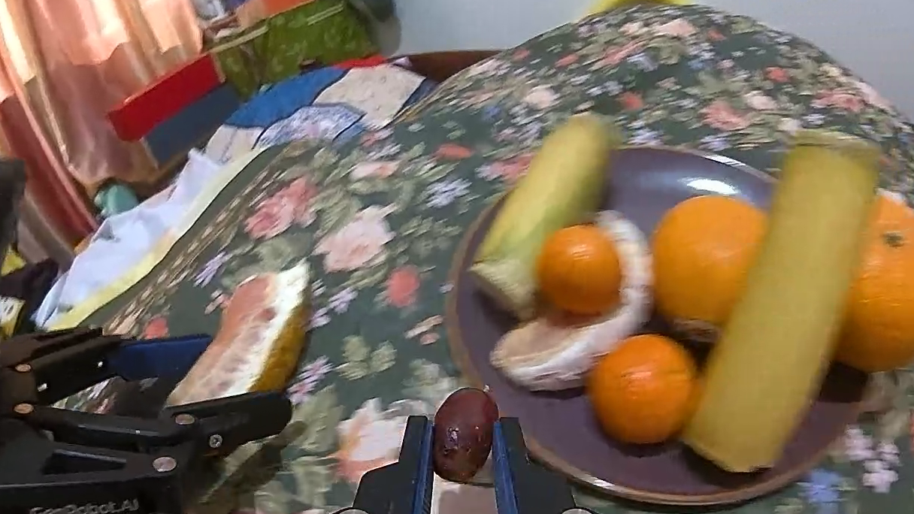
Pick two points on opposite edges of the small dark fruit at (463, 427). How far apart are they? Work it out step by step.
Real size ≈ 2.6 cm
Opposite edges: (451, 480), (473, 388)
Size in the image = √((473 − 451)² + (480 − 388)²) = 95 px
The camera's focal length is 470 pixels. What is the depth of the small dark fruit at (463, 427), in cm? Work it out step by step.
Distance = focal length × real size ÷ size in the image = 470 × 2.6 ÷ 95 = 12.9 cm
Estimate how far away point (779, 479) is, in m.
0.118
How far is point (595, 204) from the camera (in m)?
0.204
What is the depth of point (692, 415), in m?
0.134
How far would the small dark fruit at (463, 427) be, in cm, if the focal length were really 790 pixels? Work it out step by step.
Distance = focal length × real size ÷ size in the image = 790 × 2.6 ÷ 95 = 21.6 cm
